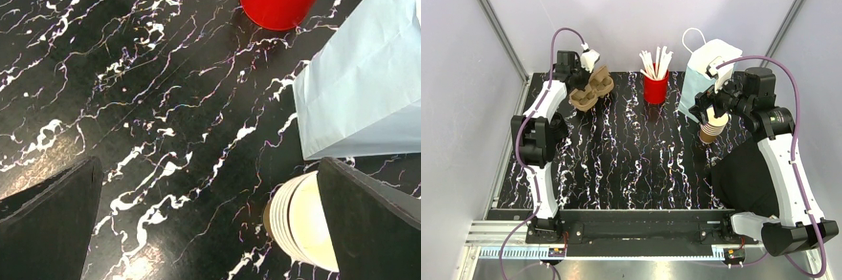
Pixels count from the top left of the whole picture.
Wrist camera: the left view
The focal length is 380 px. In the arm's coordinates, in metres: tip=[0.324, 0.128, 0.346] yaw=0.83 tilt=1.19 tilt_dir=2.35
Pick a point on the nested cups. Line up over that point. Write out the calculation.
Nested cups: pixel (305, 222)
Going straight down, the gripper lands at: (180, 215)
Offset right in the picture ≈ 0.103 m
Offset up in the picture ≈ -0.015 m
Picture right, in the arm's axes = (cos(yaw), sin(yaw)) = (cos(0.83), sin(0.83)) = (0.675, 0.738)
Picture up, in the arm's axes = (-sin(yaw), cos(yaw)) = (-0.738, 0.675)
Move = offset right · picture right + offset up · picture up = 0.103 · (0.675, 0.738) + (-0.015) · (-0.738, 0.675) = (0.081, 0.066) m
Target = tip + move = (0.324, 0.128) + (0.081, 0.066) = (0.405, 0.194) m
Distance to move = √(0.081² + 0.066²) = 0.104 m
Lined up to begin with (within 0.02 m)? 0.104 ≥ 0.02, so no
